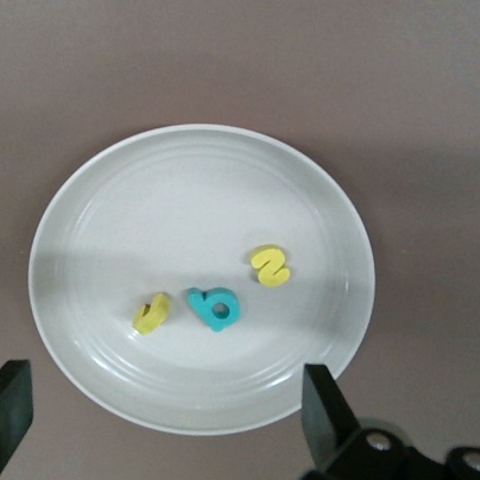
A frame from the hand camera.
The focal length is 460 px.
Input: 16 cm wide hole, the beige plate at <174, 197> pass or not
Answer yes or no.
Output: no
